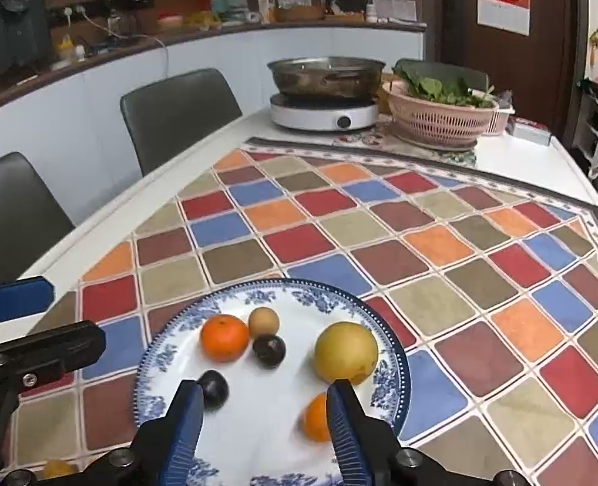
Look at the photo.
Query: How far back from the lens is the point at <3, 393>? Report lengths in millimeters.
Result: ~75 mm
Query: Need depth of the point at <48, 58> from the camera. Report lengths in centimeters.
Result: ~102.1 cm
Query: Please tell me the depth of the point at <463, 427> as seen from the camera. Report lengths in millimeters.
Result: ~228 mm
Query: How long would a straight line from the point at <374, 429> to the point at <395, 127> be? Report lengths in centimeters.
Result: ~76.8 cm
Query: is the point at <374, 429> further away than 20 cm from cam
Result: no
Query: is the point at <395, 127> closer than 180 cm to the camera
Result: yes
